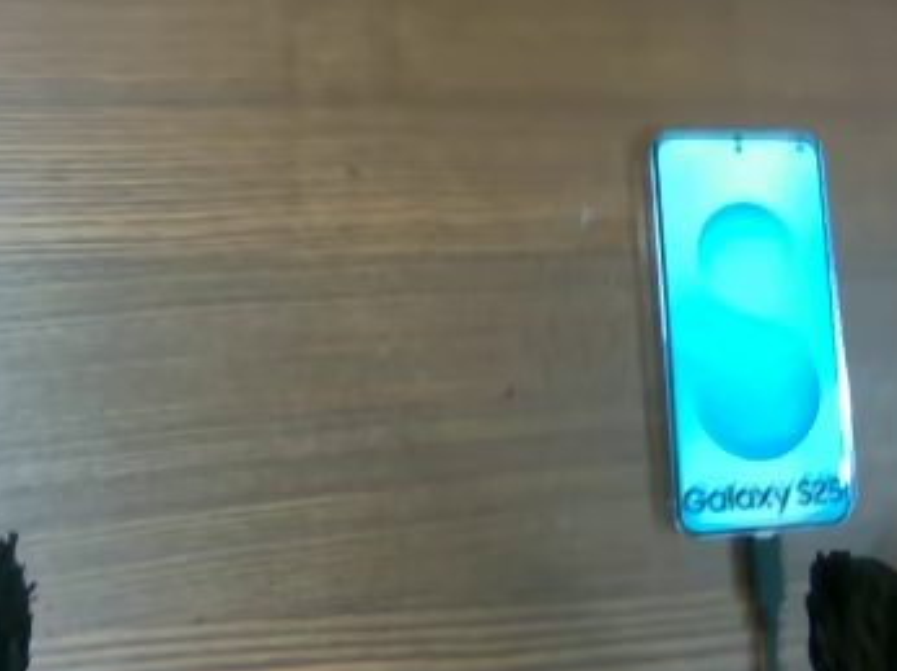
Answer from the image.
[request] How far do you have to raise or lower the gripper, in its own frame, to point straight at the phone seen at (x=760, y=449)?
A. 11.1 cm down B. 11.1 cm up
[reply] A
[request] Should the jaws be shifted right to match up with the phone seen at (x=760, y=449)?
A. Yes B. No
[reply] A
